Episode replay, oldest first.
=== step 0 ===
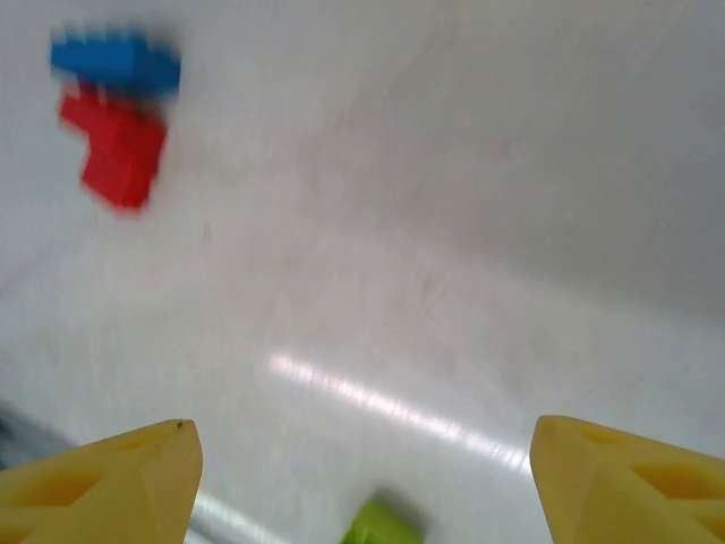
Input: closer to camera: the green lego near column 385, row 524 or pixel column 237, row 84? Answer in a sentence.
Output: The green lego near column 385, row 524 is closer to the camera.
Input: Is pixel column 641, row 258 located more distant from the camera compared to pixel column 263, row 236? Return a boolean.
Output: False
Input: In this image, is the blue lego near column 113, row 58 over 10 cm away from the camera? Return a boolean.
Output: True
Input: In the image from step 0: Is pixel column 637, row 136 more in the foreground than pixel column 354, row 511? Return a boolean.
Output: True
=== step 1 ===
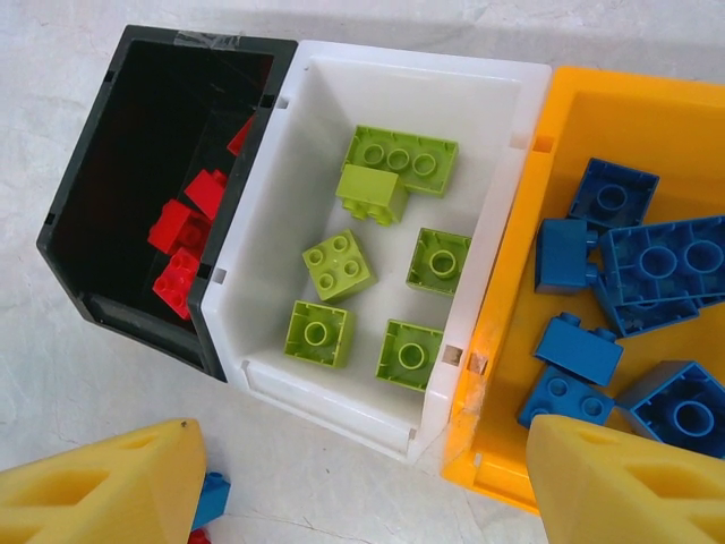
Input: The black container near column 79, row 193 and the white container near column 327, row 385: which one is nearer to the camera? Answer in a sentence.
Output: The white container is nearer the lens.
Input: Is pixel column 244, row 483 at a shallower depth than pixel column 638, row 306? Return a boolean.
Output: False
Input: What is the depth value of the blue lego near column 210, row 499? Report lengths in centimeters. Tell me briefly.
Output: Roughly 25.0 cm from the viewpoint.
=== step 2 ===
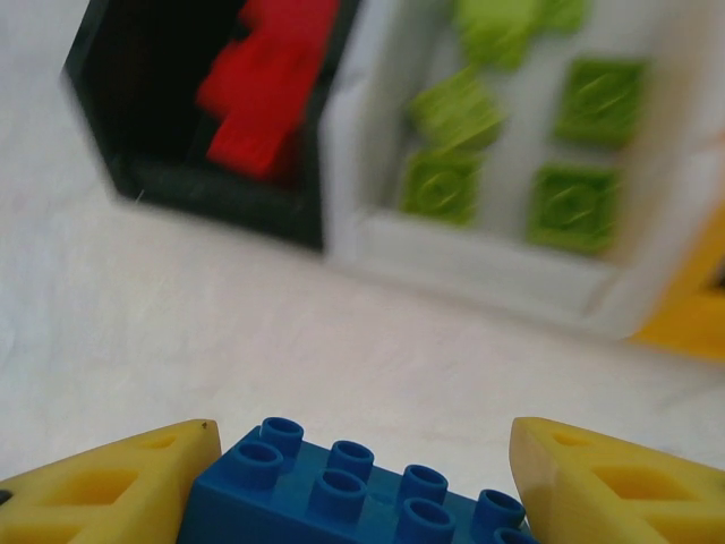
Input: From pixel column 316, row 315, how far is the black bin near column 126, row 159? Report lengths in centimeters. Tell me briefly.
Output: About 11.8 cm apart.
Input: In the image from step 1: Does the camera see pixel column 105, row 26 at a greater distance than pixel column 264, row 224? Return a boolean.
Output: True
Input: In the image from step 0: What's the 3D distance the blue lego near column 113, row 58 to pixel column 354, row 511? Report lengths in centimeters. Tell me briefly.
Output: ~25.8 cm
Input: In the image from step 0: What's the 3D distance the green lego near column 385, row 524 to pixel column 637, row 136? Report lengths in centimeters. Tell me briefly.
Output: Approximately 19.1 cm.
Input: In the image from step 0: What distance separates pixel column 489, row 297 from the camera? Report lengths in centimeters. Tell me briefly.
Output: Looks like 18.8 cm.
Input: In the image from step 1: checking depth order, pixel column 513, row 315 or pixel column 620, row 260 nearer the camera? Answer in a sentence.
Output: Pixel column 620, row 260 is nearer.
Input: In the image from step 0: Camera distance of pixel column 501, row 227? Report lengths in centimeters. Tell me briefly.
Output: 18.5 cm from the camera.
